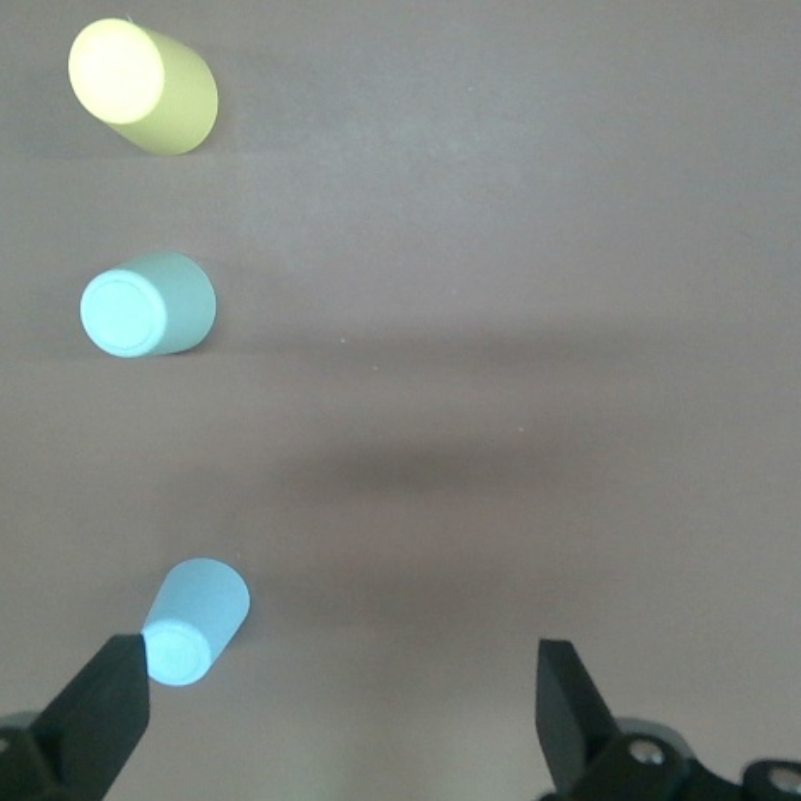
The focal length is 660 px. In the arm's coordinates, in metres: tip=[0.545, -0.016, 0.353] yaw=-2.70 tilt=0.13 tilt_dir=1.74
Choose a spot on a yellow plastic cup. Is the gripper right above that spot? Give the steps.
Yellow plastic cup: at (139, 81)
Where the gripper would land: (389, 379)
Error right in the picture ≈ -0.142 m
Error up in the picture ≈ 0.198 m
Picture right, in the arm's axes = (cos(yaw), sin(yaw)) = (cos(-2.70), sin(-2.70)) = (-0.904, -0.427)
Picture up, in the arm's axes = (-sin(yaw), cos(yaw)) = (0.427, -0.904)
Move = error right × picture right + error up × picture up = -0.142 × (-0.904, -0.427) + 0.198 × (0.427, -0.904) = (0.213, -0.118) m
Target = tip + move = (0.545, -0.016) + (0.213, -0.118) = (0.758, -0.134) m
Distance to move = √(0.213² + (-0.118)²) = 0.244 m
Lined up (within 0.02 m)? 0.244 ≥ 0.02, so no
